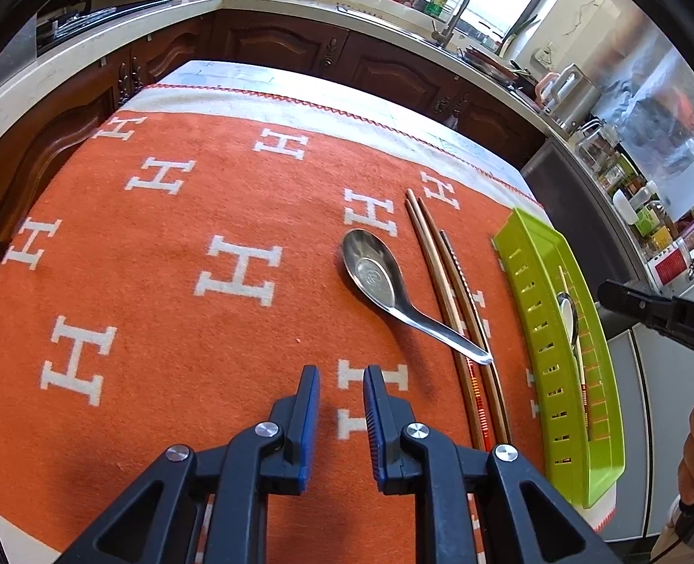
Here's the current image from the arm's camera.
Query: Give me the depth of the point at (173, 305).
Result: roughly 140 millimetres
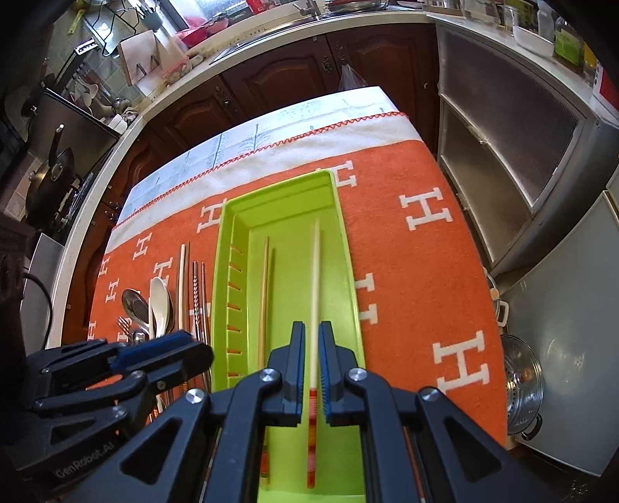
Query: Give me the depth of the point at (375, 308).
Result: roughly 191 millimetres
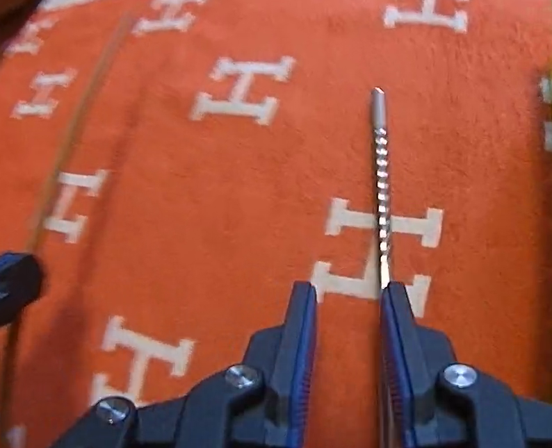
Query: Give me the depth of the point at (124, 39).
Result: roughly 269 millimetres
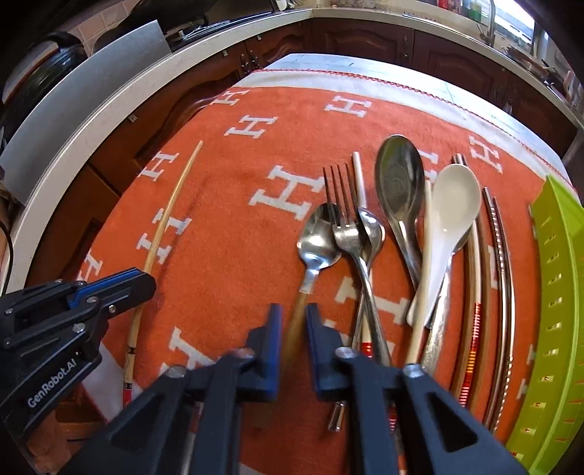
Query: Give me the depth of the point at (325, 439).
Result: roughly 93 millimetres
